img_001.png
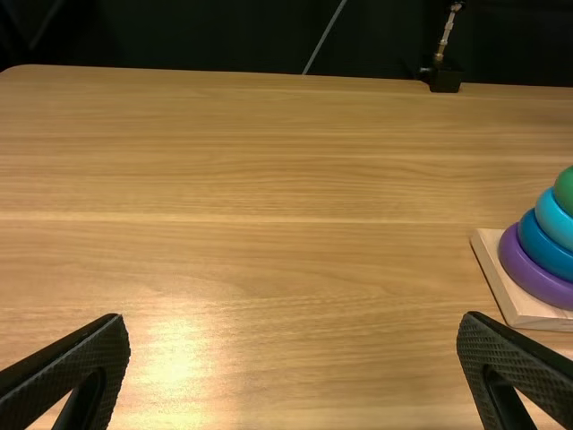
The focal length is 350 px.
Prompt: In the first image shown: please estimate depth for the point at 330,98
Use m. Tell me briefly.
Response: 0.514 m.

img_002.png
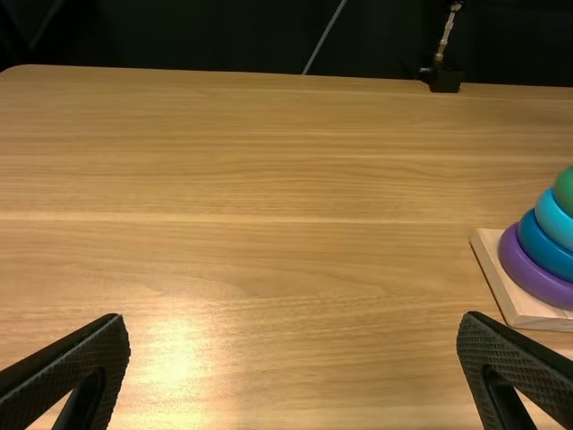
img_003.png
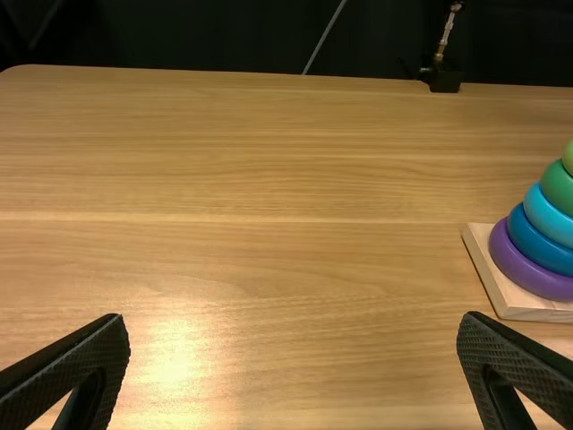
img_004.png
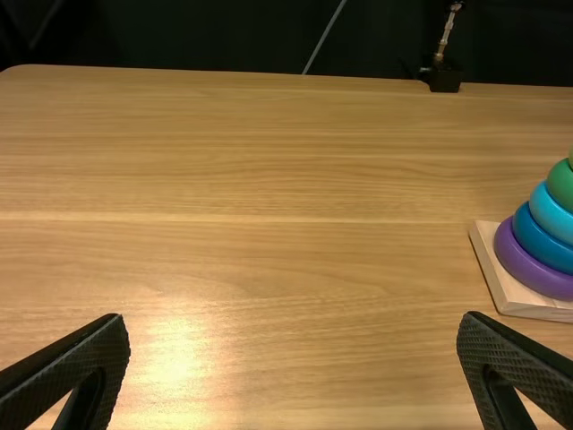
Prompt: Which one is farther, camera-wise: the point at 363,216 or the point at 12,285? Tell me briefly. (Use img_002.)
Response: It's the point at 363,216.

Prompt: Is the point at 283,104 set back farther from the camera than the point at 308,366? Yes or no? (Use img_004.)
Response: yes

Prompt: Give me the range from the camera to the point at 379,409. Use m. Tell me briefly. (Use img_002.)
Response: The depth is 0.199 m.

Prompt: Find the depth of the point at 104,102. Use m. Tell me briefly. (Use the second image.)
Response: That's 0.469 m.

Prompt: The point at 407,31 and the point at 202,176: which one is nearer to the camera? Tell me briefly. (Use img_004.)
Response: Looks like the point at 202,176.

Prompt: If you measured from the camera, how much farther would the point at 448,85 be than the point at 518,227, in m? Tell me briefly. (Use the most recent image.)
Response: 0.300 m, approximately.

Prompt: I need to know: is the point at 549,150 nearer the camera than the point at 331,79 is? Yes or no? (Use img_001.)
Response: yes

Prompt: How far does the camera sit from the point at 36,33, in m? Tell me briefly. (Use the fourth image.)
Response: The point at 36,33 sits about 0.566 m away.

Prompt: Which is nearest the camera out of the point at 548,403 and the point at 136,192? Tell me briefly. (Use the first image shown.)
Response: The point at 548,403.

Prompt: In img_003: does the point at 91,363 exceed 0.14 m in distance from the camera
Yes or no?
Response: no

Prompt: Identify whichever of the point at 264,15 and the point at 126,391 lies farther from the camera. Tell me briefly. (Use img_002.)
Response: The point at 264,15, it's more distant.

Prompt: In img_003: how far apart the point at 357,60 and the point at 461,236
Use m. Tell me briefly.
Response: The distance is about 0.425 m.

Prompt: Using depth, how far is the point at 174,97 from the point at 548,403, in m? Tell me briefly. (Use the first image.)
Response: That's roughly 0.517 m.

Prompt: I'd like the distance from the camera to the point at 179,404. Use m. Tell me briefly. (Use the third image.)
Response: Somewhere near 0.195 m.

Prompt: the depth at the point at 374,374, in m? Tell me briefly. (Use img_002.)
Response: Estimated at 0.215 m.

